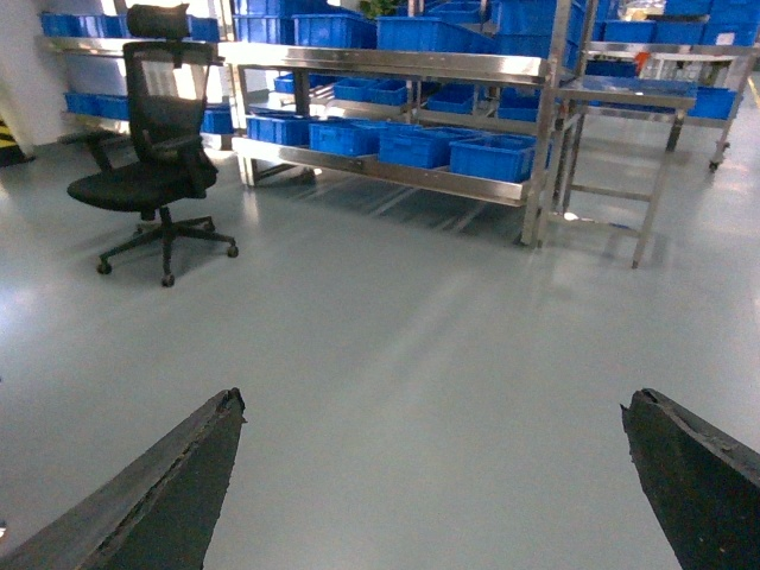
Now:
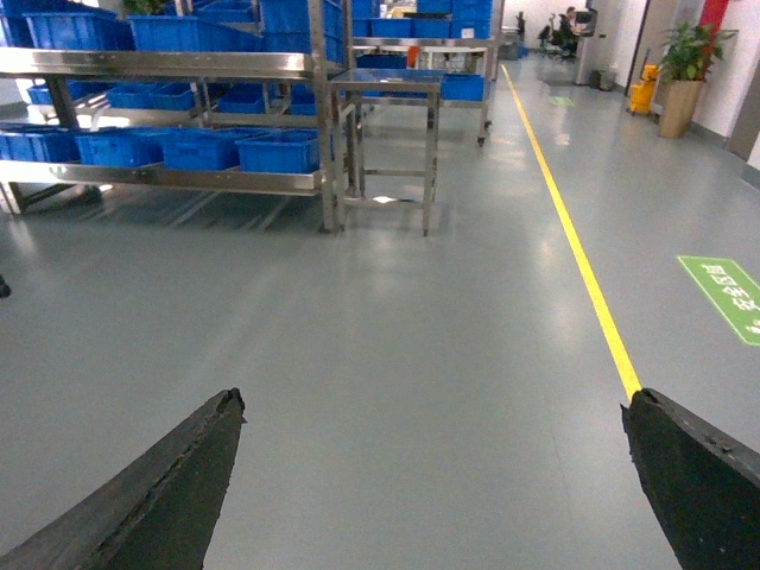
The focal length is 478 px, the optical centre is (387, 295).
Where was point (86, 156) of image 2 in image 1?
[314, 142]
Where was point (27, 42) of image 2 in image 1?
[291, 39]
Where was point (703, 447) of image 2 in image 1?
on the gripper
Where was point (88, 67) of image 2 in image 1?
[332, 62]
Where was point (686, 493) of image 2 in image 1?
on the gripper
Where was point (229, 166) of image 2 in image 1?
[438, 166]
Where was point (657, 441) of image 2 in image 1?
on the gripper
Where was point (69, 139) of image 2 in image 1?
[304, 126]
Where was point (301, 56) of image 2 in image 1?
[537, 60]
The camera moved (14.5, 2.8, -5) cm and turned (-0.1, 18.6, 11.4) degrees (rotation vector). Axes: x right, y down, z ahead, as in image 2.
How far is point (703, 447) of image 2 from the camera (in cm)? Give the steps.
Same point in image 1: it moves with the camera, so can't triangulate
Estimated depth ≈ 7.9 cm
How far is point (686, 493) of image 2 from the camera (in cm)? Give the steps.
Same point in image 1: it moves with the camera, so can't triangulate
Estimated depth ≈ 8.1 cm
